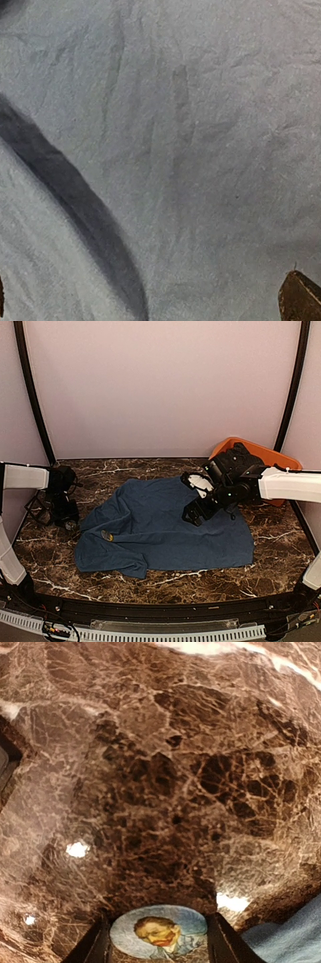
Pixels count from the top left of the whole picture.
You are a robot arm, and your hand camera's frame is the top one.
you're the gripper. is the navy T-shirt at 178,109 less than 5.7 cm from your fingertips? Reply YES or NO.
NO.

